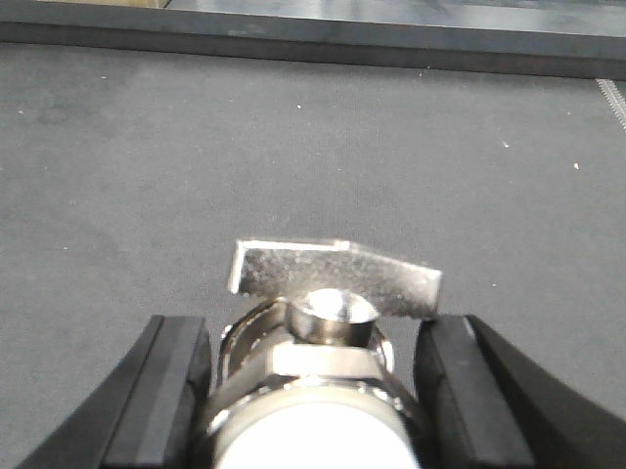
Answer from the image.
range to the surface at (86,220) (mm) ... 602
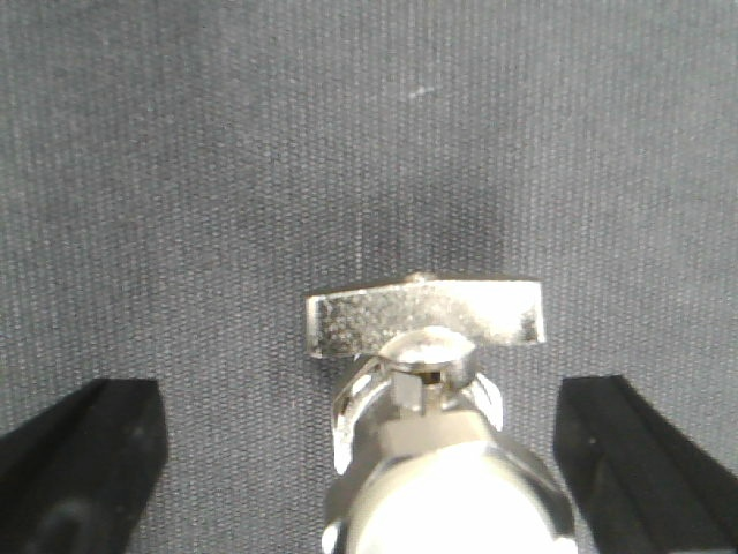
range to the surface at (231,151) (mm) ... 163
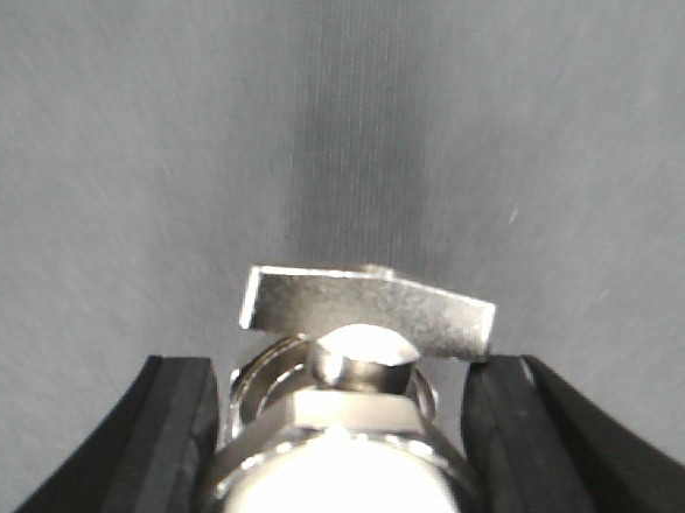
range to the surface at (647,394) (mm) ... 254
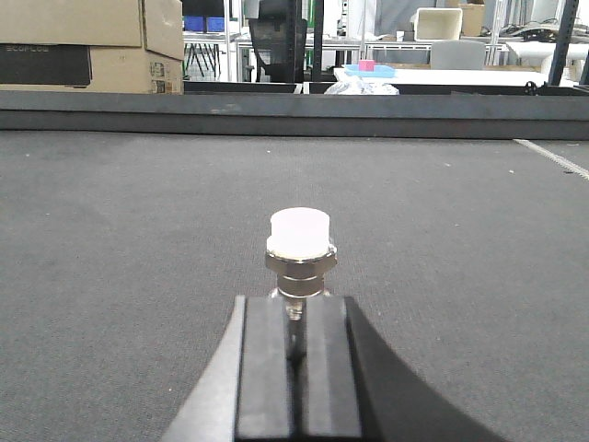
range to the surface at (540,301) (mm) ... 394
